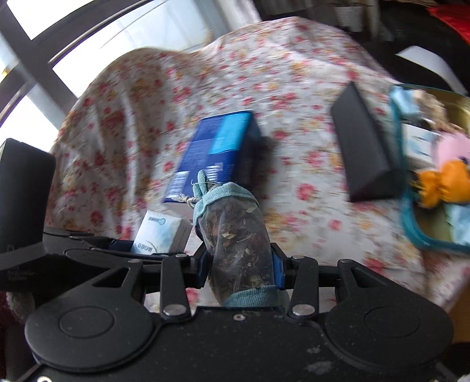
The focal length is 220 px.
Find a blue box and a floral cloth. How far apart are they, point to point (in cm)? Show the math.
Blue box: pixel (224, 145), depth ≈ 27.8 cm
Floral cloth: pixel (119, 146), depth ≈ 38.5 cm
Gap in the image plane ≈ 22.2 cm
Depth gap = 38.5 − 27.8 = 10.7 cm
Distance = √(gap in the image plane² + depth gap²) = √(22.2² + 10.7²) = 24.6 cm
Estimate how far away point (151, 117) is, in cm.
43.5
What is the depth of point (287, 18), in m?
0.53
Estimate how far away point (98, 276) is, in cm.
7.4
